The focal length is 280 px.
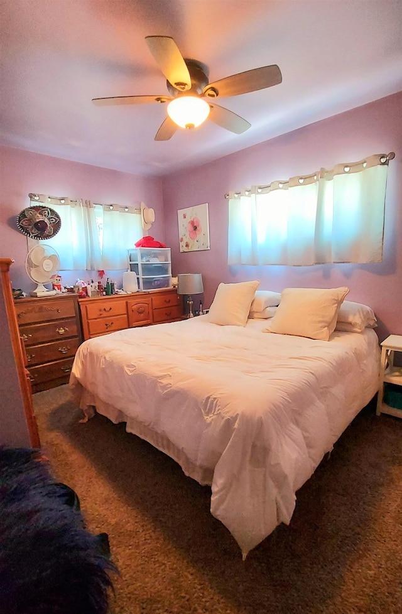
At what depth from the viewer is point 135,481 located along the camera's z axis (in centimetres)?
164

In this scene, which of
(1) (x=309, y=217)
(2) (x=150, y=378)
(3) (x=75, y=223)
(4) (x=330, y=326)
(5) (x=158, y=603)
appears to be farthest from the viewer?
(3) (x=75, y=223)

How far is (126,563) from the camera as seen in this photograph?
1.19m

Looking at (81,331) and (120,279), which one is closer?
(81,331)

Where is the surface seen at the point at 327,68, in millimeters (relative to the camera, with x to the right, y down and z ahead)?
(847, -1600, 1898)

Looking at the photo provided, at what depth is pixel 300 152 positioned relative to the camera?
280cm

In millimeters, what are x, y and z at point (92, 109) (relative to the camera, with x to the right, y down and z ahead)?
(-871, -1578, 2266)

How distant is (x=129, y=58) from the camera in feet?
5.68

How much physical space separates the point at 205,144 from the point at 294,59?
1377 millimetres

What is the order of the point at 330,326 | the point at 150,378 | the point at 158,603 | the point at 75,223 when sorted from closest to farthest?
the point at 158,603 < the point at 150,378 < the point at 330,326 < the point at 75,223

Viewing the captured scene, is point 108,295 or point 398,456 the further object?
point 108,295

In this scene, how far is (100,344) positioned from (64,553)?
1.43 m

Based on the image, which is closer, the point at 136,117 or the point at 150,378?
the point at 150,378

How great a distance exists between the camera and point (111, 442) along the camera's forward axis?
6.61 feet

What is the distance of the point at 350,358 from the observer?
72.7 inches

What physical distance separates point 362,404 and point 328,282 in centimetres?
122

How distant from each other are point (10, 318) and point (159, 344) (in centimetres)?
94

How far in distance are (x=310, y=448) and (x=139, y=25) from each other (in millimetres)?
2307

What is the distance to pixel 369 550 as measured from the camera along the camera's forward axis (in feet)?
3.92

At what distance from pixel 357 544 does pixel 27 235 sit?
355 cm

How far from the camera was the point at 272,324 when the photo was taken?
242 cm

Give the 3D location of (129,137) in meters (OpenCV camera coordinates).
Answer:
(-0.71, -1.68, 2.81)

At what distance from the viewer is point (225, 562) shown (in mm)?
1176
